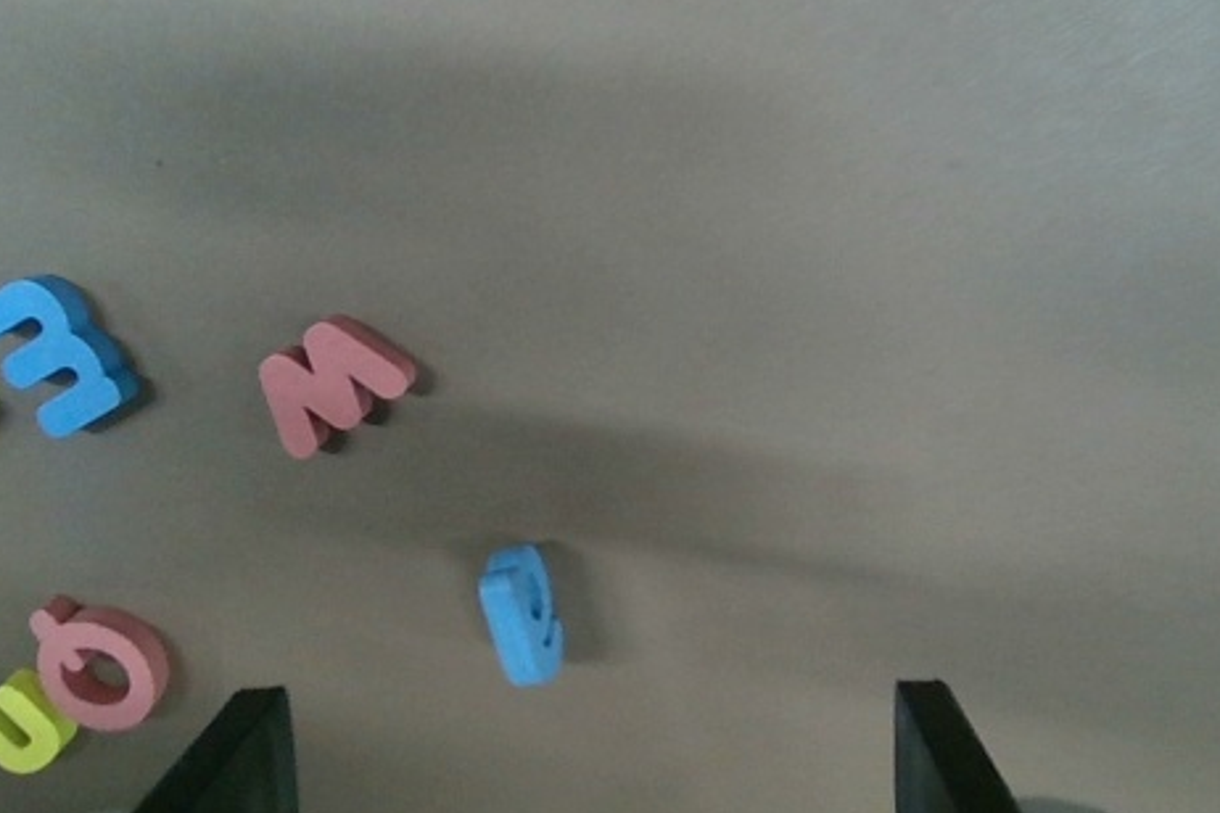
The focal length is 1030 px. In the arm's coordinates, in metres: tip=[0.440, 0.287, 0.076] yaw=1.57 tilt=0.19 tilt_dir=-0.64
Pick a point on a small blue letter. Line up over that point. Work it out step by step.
Small blue letter: at (518, 616)
Where the gripper would land: (653, 487)
Offset right in the picture: about -0.029 m
Offset up in the picture: about -0.023 m
Picture right, in the arm's axes = (cos(yaw), sin(yaw)) = (cos(1.57), sin(1.57)) = (0.001, 1.000)
Picture up, in the arm's axes = (-sin(yaw), cos(yaw)) = (-1.000, 0.001)
Move = offset right * picture right + offset up * picture up = -0.029 * (0.001, 1.000) + (-0.023) * (-1.000, 0.001) = (0.023, -0.029) m
Goal = tip + move = (0.440, 0.287) + (0.023, -0.029) = (0.463, 0.258) m
Length of the move = sqrt(0.023^2 + (-0.029)^2) = 0.037 m
Lined up already (within 0.02 m)? 0.037 >= 0.02, so no
